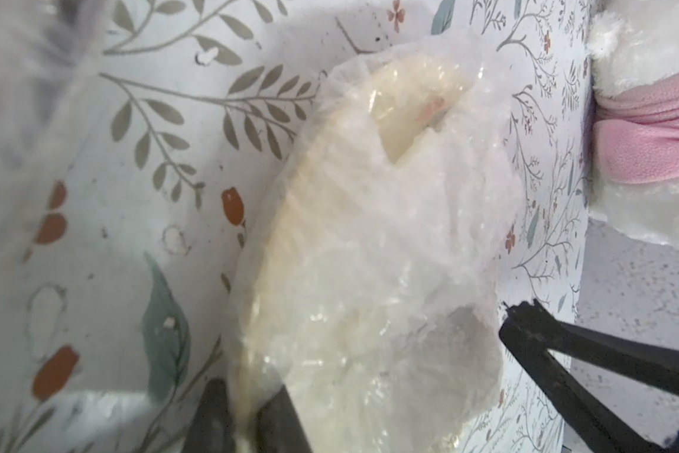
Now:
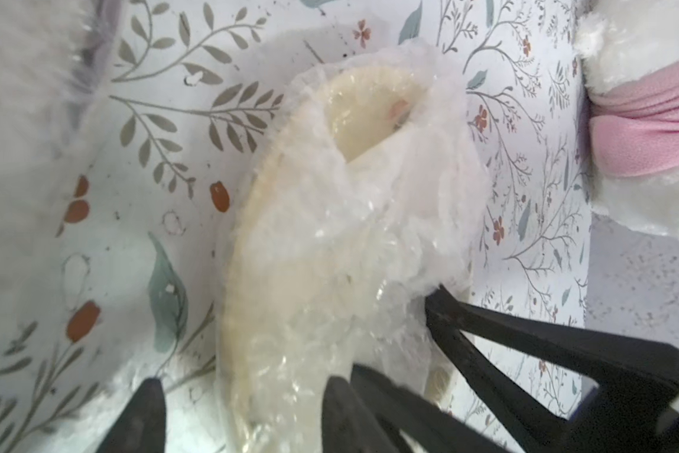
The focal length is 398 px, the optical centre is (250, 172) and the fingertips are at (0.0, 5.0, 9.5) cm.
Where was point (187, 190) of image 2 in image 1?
[194, 198]
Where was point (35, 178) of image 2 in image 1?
out of view
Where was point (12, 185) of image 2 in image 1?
out of view
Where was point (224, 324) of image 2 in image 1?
[237, 368]
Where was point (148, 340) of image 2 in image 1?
[139, 389]
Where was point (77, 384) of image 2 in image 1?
out of view
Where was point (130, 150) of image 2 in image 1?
[124, 147]
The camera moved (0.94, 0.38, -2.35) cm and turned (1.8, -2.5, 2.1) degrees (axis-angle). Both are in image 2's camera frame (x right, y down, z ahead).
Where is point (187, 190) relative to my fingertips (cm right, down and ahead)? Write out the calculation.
Same point in image 1: (194, 198)
Lens distortion: small
With the camera's turn undone = (194, 198) rotated by (-1.8, 2.5, -2.1) degrees = (213, 212)
Disparity in x = 213 − 187 = 26 px
Pixels from centre = 213 − 250 = -37 px
Depth = (focal length × move right − pixels from centre × move ahead) / disparity = (398 × 0.94 − (-37) × (-2.35)) / 26 = (374.12 − 86.95) / 26 = 287.17 / 26 = 11.0 cm
Right of the camera = (x − centre x) × depth / focal length = (187 − 250) × 11.0 / 398 = -1.7 cm
Down from the camera = (y − centre y) × depth / focal length = (190 − 172) × 11.0 / 398 = 0.5 cm
From the fingertips = (right, down, depth) − fingertips = (-1.7, 0.5, 11.0) − (0.0, 5.0, 9.5) = (-1.7, -4.5, 1.5) cm
If I closed now, would that point be between the fingertips? no
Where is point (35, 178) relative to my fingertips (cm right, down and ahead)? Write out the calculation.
Same point in image 1: out of view, so can't triangulate
Depth ≈ 8.8 cm
Right of the camera = (x − centre x) × depth / focal length = (35 − 250) × 8.8 / 398 = -4.8 cm
Down from the camera = (y − centre y) × depth / focal length = (178 − 172) × 8.8 / 398 = 0.1 cm
From the fingertips = (right, down, depth) − fingertips = (-4.8, 0.1, 8.8) − (0.0, 5.0, 9.5) = (-4.8, -4.9, -0.7) cm
If I closed now, would that point be between the fingertips? no
